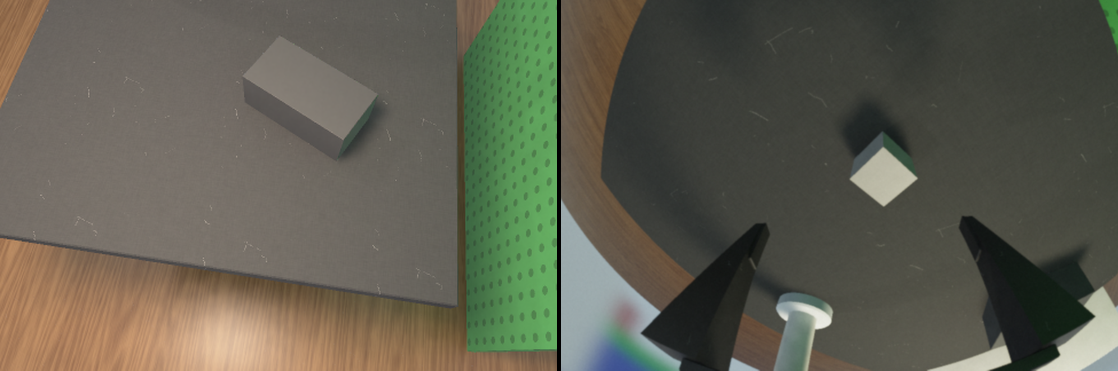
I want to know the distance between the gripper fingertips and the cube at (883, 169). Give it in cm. approximately 5.9 centimeters
